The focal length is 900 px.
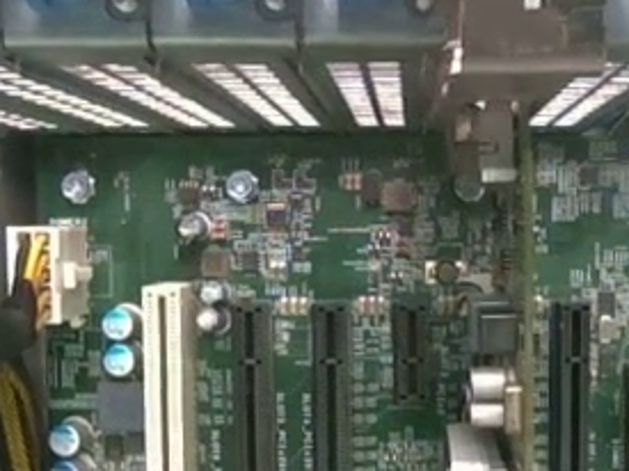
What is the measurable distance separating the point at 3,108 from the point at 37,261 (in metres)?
0.04

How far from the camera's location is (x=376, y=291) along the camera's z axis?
23.4 centimetres

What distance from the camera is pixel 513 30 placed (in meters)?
0.12

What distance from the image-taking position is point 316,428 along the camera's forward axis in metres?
0.23

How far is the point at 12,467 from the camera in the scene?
0.23 meters

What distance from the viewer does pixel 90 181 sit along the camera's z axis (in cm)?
24.2

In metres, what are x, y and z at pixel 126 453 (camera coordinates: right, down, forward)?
(-0.048, 0.057, 0.241)

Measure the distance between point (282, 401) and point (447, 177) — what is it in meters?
0.07

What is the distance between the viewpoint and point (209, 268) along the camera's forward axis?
23.8cm

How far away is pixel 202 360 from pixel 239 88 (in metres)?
0.10

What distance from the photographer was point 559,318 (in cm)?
22.2

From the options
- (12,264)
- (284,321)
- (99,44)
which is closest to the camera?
(99,44)

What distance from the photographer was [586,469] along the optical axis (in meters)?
0.22

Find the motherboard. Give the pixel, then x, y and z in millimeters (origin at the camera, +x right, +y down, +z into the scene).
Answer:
[376,259], at (16, 6, 234)

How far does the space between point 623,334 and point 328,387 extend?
78 mm

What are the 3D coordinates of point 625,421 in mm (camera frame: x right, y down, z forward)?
(81, 49, 225)

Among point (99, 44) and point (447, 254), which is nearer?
point (99, 44)
